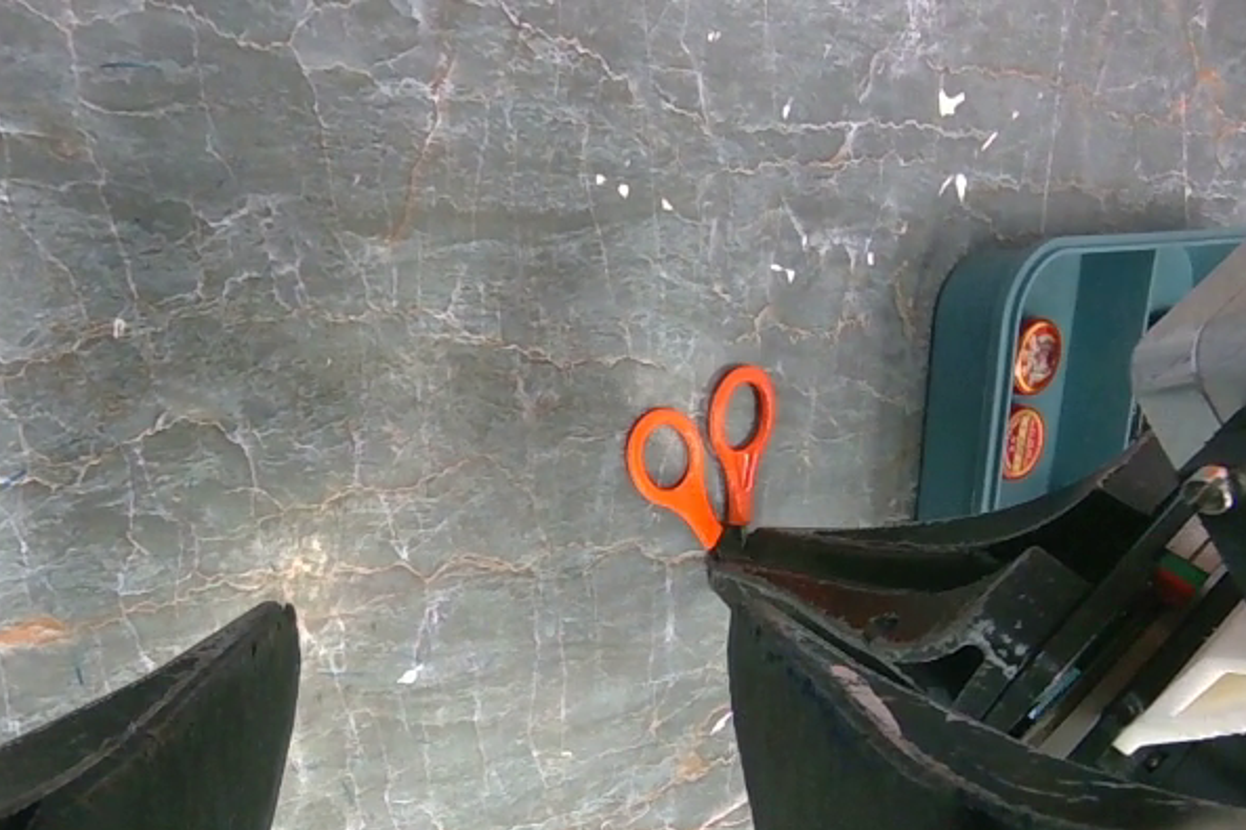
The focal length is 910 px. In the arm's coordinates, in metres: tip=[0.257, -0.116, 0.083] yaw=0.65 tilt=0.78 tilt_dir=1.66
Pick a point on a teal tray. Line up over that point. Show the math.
Teal tray: at (1097, 284)
Going straight down, the gripper lands at: (363, 519)
Error right in the image: about 0.266 m
Error up in the image: about 0.051 m
Image right, in the arm's axes = (cos(yaw), sin(yaw)) = (cos(0.65), sin(0.65)) = (0.796, 0.605)
Image up, in the arm's axes = (-sin(yaw), cos(yaw)) = (-0.605, 0.796)
Move = error right * image right + error up * image up = 0.266 * (0.796, 0.605) + 0.051 * (-0.605, 0.796) = (0.181, 0.202) m
Target = tip + move = (0.257, -0.116) + (0.181, 0.202) = (0.438, 0.086) m
Distance to move = sqrt(0.181^2 + 0.202^2) = 0.271 m
Lined up already (within 0.02 m)? 0.271 >= 0.02, so no
